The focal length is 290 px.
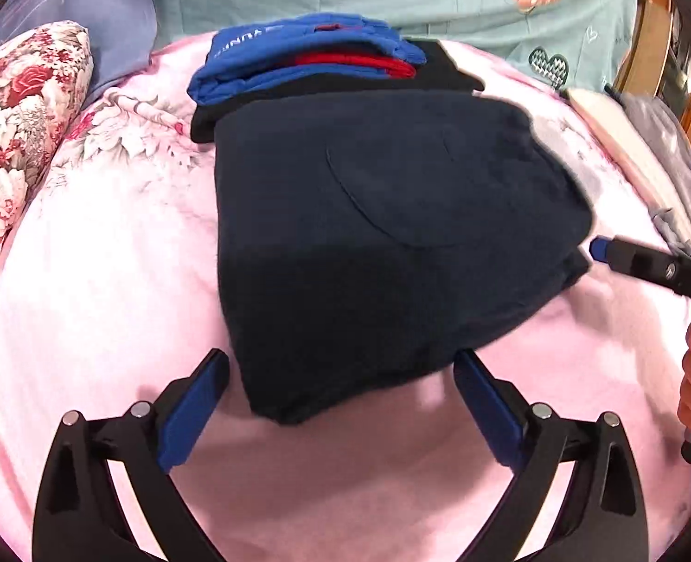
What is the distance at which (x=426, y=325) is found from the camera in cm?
9.9

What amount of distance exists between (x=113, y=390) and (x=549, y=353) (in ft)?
0.770

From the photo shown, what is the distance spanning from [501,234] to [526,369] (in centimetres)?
7.4

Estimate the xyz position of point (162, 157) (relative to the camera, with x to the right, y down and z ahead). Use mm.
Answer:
(-146, -97, 178)

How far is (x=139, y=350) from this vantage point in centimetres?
11.1

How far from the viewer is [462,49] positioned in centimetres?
35.3

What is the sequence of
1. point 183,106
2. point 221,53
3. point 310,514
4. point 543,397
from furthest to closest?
1. point 183,106
2. point 221,53
3. point 543,397
4. point 310,514

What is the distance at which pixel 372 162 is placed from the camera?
5.01 inches

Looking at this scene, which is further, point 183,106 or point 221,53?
point 183,106

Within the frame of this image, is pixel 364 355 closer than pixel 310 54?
Yes

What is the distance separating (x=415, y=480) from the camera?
0.095 meters

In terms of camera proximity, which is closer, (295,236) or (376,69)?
(295,236)

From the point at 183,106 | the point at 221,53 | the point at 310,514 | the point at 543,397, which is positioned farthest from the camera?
the point at 183,106

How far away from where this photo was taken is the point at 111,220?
14.7cm

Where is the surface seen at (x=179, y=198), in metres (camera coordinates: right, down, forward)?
(-0.109, -0.053, 0.160)

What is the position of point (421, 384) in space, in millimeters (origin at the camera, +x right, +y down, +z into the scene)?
(34, 47, 119)

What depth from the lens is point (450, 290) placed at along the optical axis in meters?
0.103

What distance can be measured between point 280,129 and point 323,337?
4.46 inches

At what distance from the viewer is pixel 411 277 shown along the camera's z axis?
4.09 inches

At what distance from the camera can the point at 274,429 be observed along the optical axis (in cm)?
10.3

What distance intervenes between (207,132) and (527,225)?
22.2cm

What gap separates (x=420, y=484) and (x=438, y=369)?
52mm
